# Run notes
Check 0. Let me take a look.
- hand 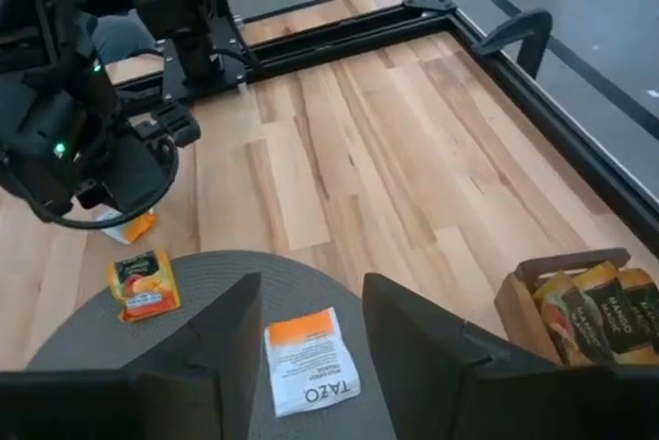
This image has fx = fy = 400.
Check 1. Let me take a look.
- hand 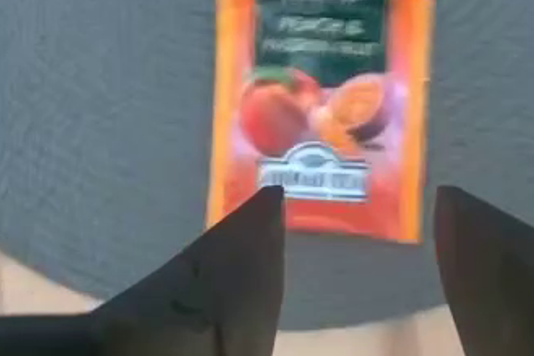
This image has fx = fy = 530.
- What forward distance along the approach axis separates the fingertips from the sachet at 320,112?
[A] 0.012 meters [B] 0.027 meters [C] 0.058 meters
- [C] 0.058 meters
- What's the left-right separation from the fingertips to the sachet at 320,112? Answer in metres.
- left by 0.009 meters
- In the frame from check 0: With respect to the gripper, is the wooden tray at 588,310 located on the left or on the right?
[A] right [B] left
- [A] right
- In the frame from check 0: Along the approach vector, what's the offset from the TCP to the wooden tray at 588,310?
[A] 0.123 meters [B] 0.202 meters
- [A] 0.123 meters
